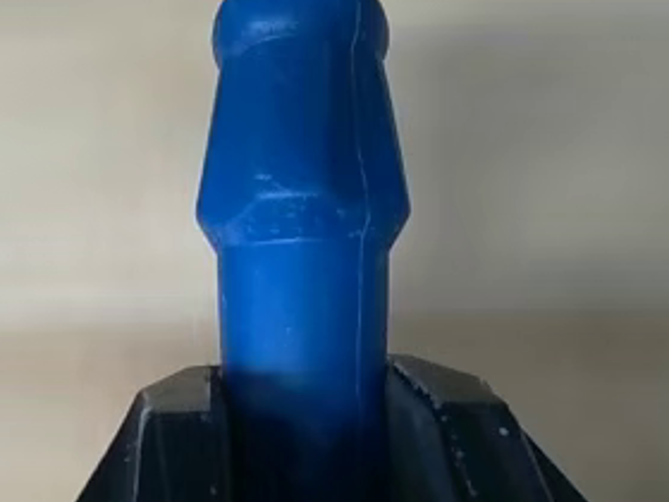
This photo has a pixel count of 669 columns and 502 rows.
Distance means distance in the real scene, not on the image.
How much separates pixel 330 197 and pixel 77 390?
9.7 cm

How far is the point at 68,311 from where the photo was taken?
6.99 inches

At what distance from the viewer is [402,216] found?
0.10 metres

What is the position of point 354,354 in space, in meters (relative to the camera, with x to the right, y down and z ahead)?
(0.002, 0.010, 0.092)

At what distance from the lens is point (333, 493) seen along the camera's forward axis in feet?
0.29

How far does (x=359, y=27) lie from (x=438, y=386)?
0.125 feet

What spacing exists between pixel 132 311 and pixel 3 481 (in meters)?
0.04

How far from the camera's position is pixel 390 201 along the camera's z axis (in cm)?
9.5

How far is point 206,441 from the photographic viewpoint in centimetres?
7.9

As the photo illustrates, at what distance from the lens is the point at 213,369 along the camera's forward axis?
99 millimetres

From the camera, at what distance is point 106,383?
0.17m

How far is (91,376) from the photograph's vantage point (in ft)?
0.56

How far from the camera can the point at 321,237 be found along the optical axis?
0.301ft

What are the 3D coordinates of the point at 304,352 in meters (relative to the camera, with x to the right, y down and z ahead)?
(-0.003, 0.010, 0.091)

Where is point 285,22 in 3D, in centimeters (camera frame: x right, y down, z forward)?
(-0.5, -2.3, 9.9)
